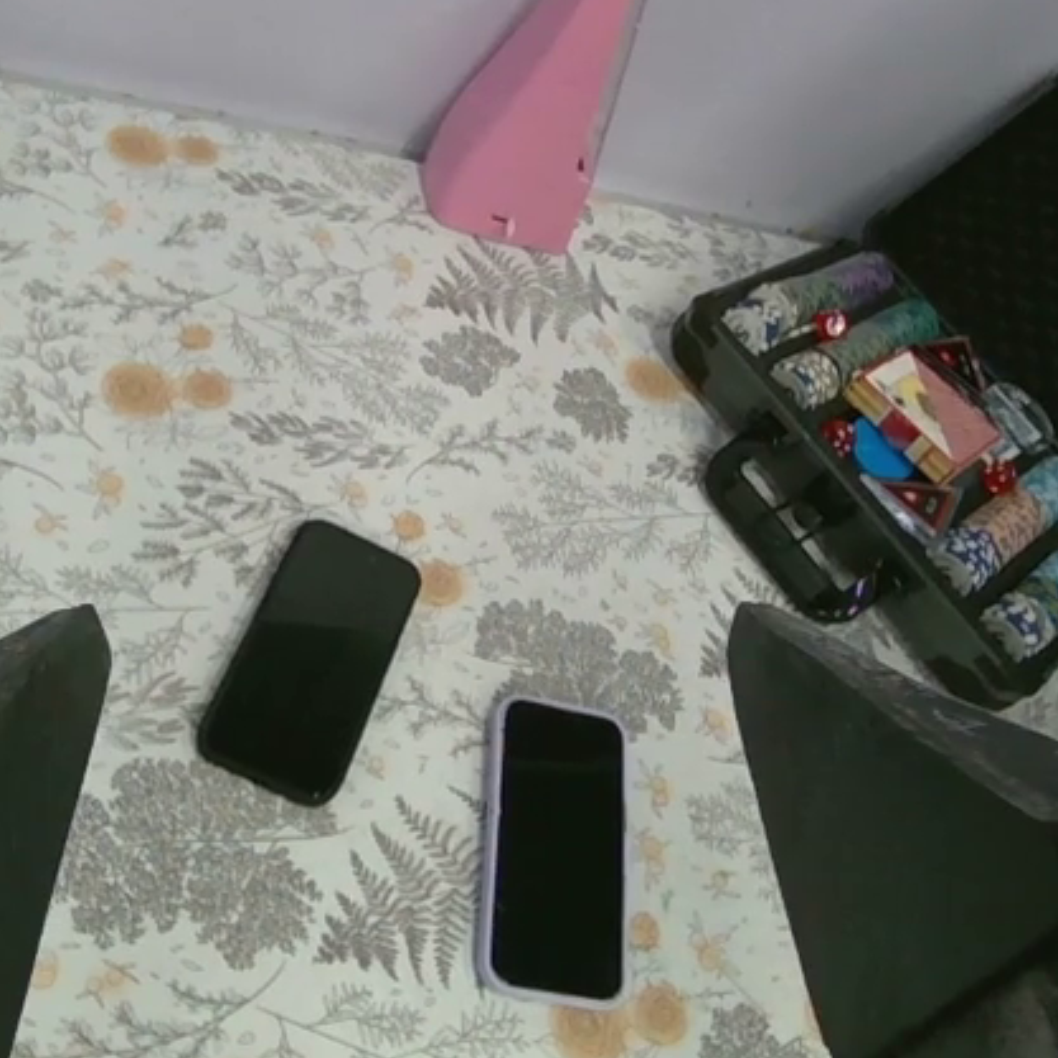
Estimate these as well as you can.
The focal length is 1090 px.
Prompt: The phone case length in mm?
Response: 147 millimeters

